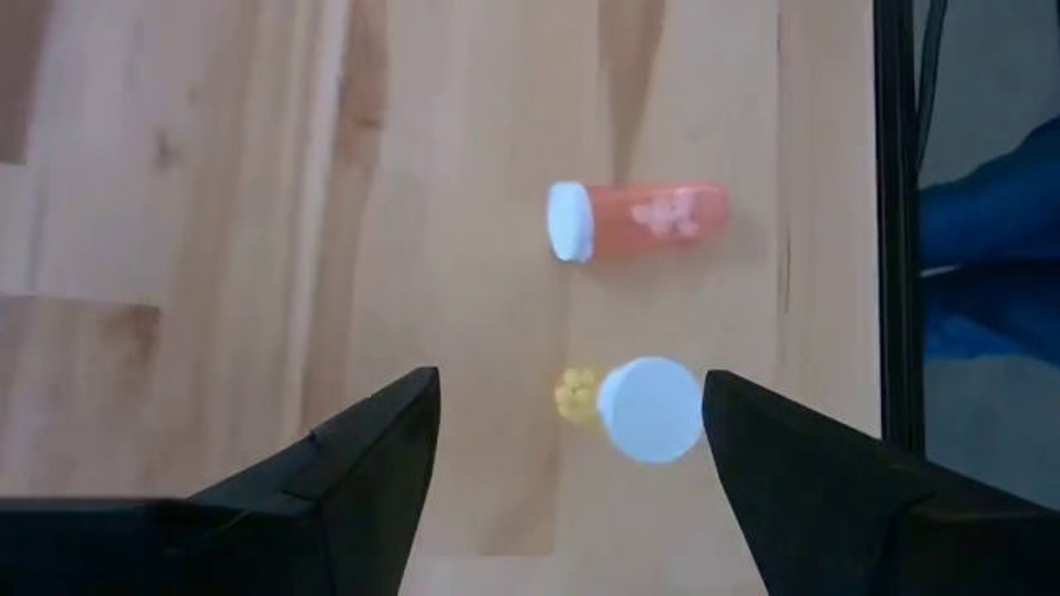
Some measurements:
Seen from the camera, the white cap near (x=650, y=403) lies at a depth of 12.5 cm.
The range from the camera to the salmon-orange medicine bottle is 20.5 cm.
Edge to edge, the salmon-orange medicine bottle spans 2.7 cm.
